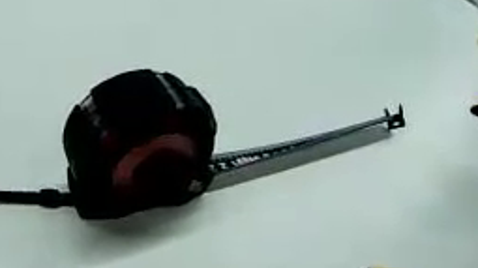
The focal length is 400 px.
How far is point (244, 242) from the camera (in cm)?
23.9
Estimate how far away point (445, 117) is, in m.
0.457
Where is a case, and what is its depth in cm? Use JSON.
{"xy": [139, 141], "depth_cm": 19.3}
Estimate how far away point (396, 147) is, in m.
0.368
